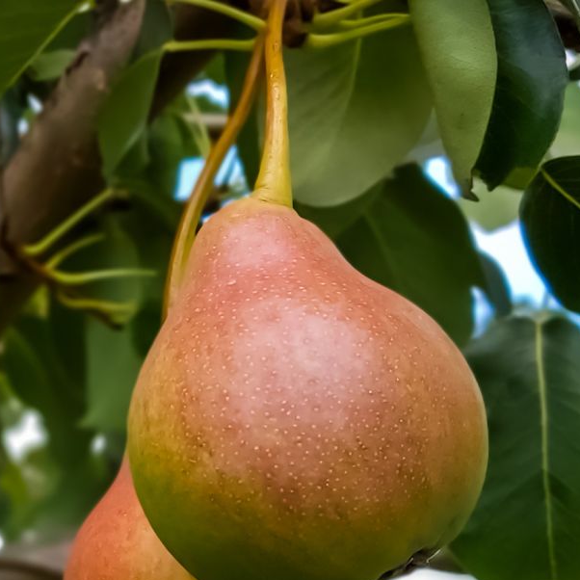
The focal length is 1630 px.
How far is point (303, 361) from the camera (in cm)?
28.6
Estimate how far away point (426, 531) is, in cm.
28.9
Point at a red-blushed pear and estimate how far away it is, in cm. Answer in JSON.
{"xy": [299, 419], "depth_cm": 28.3}
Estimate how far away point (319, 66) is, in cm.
39.3
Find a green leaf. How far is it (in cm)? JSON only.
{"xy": [557, 463], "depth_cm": 40.9}
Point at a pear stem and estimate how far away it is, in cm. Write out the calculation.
Location: (208, 177)
Edges: (164, 314), (262, 39)
Size in pixels = √((262 - 164)² + (314 - 39)²) = 292 px
Real size ≈ 6.3 cm
Depth = focal length × real size / size in pixels = 1630 × 6.3 / 292 = 35.2 cm
